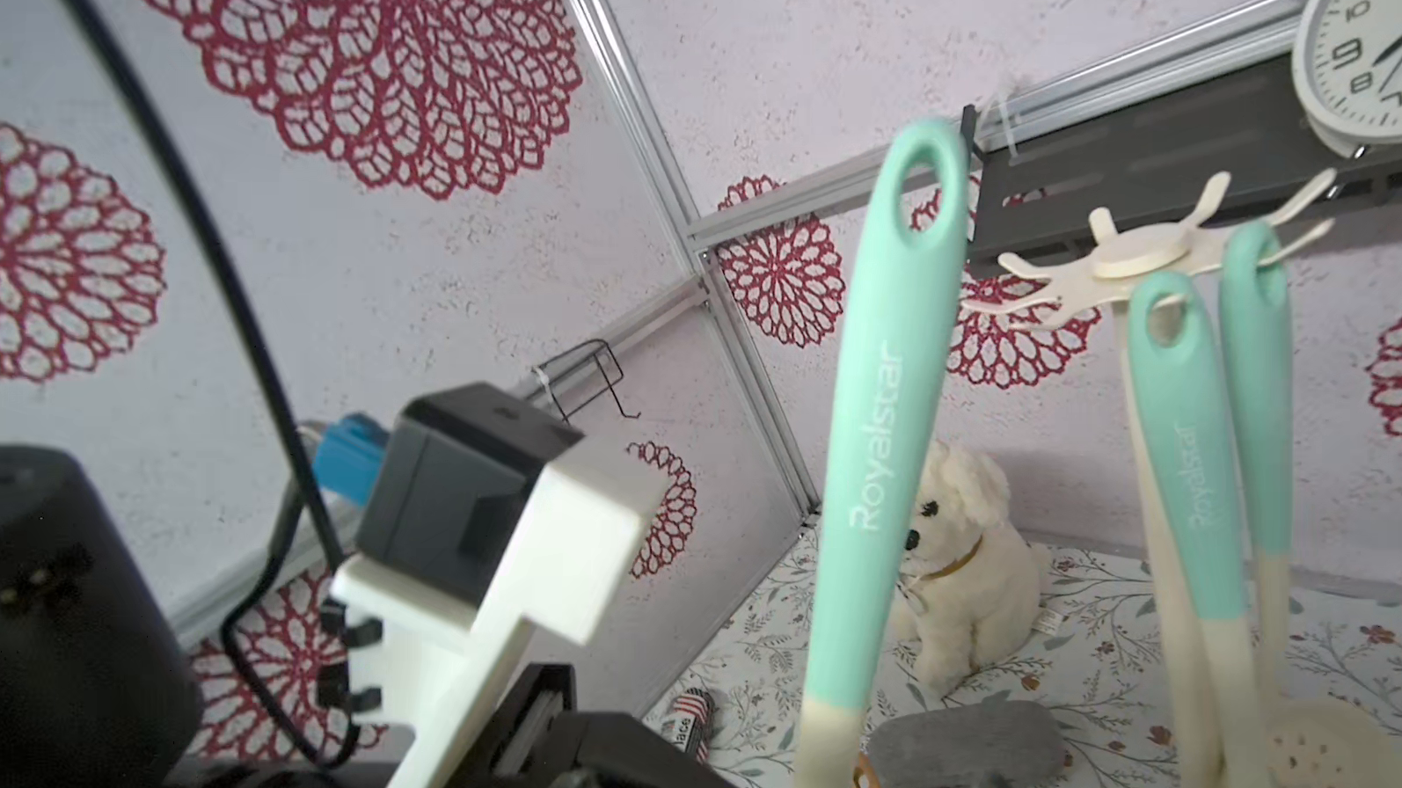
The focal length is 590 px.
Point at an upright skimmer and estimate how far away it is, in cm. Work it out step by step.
Position in the image: (894, 431)
Edges: (826, 484), (914, 501)
Span in the image = sqrt((914 - 826)**2 + (501 - 484)**2) = 90 px
Actual span ~ 1.6 cm
Distance = focal length * actual span / span in the image = 590 * 1.6 / 90 = 10.5 cm
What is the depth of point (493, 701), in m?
0.119
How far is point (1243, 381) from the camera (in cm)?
16.9
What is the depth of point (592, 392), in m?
0.712
